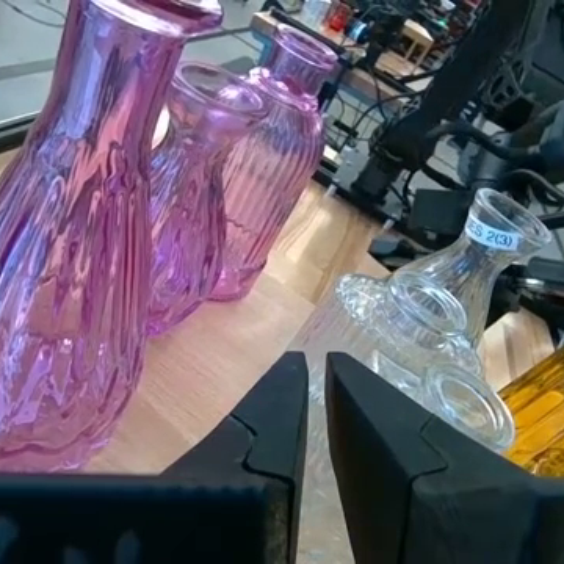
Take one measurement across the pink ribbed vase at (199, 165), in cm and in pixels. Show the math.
True size ~ 11.0 cm
Opposite edges: (150, 332), (227, 71)
Size in the image = sqrt((227 - 150)**2 + (332 - 71)**2) = 272 px
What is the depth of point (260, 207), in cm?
23.9
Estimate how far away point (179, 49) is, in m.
0.109
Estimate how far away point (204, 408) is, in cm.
21.2
